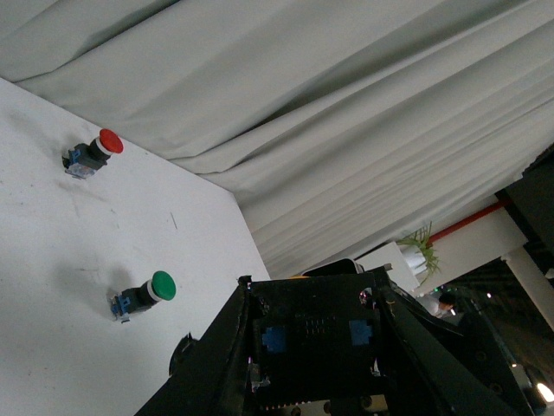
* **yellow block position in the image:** Yellow block not found.
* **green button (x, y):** (149, 292)
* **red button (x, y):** (98, 152)
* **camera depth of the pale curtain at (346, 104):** 79.1 centimeters.
